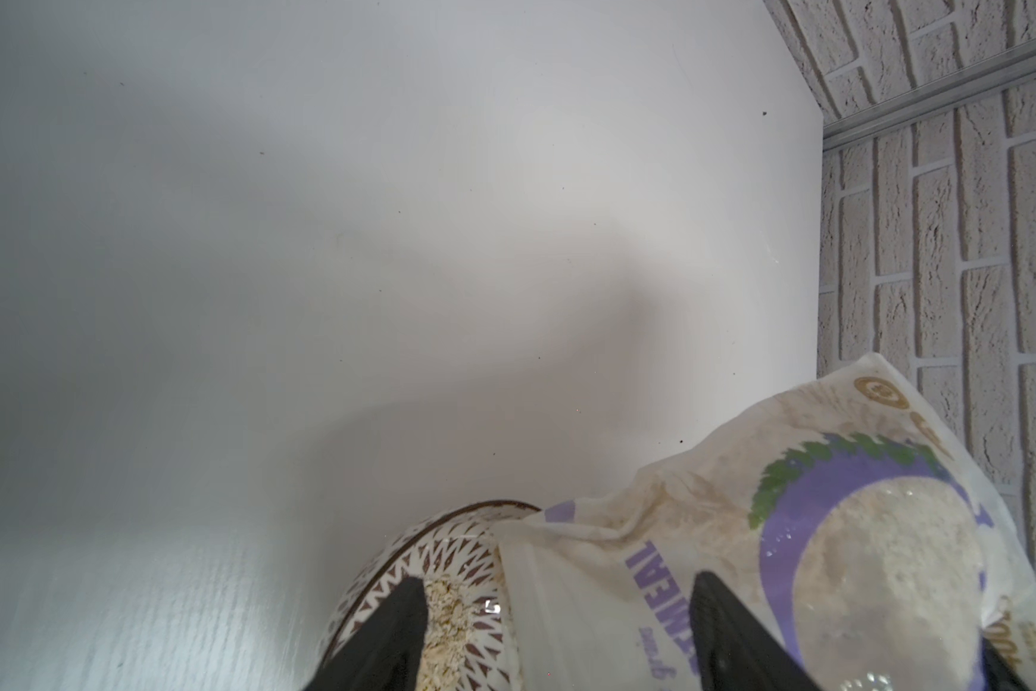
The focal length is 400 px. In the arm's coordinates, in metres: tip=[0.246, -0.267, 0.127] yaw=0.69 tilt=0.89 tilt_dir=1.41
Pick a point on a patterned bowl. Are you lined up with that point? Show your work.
Patterned bowl: pixel (433, 543)
Spot straight below the gripper: (435, 516)
Gap right in the image ≈ -0.002 m
Gap up in the image ≈ -0.009 m
Image right, in the arm's axes = (cos(yaw), sin(yaw)) = (cos(0.69), sin(0.69)) = (0.771, 0.637)
Image up, in the arm's axes = (-sin(yaw), cos(yaw)) = (-0.637, 0.771)
Move = gap right · image right + gap up · image up = -0.002 · (0.771, 0.637) + (-0.009) · (-0.637, 0.771) = (0.004, -0.008) m
Goal = tip + move = (0.246, -0.267) + (0.004, -0.008) = (0.250, -0.275) m
Length of the move = √(0.004² + (-0.008)²) = 0.009 m
Lined up (within 0.02 m)? 0.009 < 0.02, so yes
